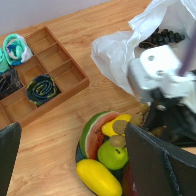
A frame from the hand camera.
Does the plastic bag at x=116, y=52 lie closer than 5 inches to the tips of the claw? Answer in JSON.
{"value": false}
